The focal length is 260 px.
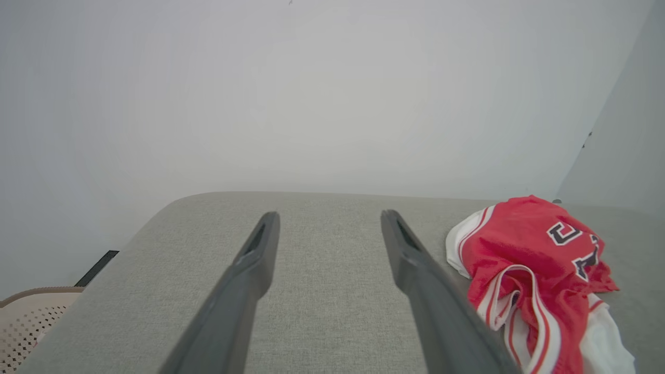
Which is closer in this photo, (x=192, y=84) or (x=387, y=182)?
(x=192, y=84)

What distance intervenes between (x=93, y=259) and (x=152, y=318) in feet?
2.355

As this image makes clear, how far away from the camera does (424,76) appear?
1.825 ft

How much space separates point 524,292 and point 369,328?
0.537 feet

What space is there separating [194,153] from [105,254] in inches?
19.72

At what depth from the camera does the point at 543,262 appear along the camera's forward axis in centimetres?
25.4

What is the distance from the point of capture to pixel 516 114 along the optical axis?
24.15 inches

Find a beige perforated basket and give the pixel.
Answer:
[31, 321]

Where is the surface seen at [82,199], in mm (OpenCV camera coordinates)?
(-661, 49, 656)

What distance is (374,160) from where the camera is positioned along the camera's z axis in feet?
2.128

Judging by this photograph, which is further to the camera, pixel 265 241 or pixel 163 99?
pixel 163 99

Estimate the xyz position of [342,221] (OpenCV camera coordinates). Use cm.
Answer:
(1.7, 6.8, 42.5)

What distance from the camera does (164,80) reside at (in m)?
0.530

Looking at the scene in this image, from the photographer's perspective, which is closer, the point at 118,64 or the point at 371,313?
the point at 371,313

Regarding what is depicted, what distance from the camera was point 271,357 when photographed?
0.776 feet

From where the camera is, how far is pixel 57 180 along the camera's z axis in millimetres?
618

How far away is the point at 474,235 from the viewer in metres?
0.316

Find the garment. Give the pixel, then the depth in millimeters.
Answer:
[530, 270], 258 millimeters

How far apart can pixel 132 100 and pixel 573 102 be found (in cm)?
102.8
